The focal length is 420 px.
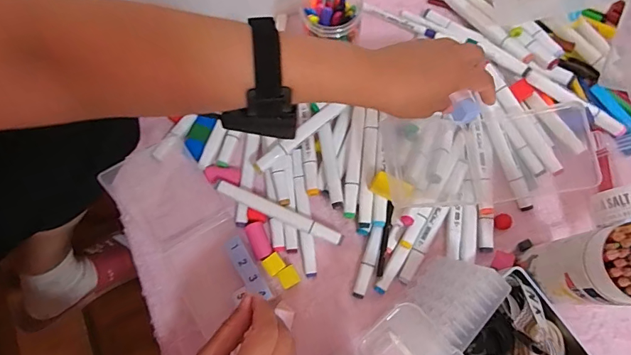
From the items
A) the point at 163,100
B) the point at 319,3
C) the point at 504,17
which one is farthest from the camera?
the point at 504,17

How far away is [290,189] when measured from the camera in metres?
0.473

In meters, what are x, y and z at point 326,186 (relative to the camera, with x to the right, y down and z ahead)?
(0.013, 0.011, 0.480)

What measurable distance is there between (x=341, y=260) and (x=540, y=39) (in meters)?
0.349

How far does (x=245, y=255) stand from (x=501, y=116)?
332 mm

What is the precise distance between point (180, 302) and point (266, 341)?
0.204 m

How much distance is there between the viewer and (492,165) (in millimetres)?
481

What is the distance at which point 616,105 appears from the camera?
0.485 m

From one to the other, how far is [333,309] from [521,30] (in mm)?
389

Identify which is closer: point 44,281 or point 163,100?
point 163,100

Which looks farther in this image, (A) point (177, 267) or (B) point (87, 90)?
(A) point (177, 267)

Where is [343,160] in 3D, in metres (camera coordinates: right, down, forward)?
(0.033, -0.020, 0.492)

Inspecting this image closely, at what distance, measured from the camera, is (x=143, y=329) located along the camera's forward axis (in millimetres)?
937

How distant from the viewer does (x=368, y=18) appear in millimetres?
550

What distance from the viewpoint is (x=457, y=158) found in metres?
0.470

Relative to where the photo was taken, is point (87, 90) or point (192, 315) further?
point (192, 315)

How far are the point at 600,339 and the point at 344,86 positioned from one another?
395 millimetres

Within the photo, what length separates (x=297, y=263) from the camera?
0.472 metres

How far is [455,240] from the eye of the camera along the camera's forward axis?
1.512 ft

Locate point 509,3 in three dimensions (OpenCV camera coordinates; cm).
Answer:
(22.6, -20.0, 49.3)

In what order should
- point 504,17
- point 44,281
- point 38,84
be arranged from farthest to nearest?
point 44,281, point 504,17, point 38,84

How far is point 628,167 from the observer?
18.80 inches

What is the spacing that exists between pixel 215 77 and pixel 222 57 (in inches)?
0.61
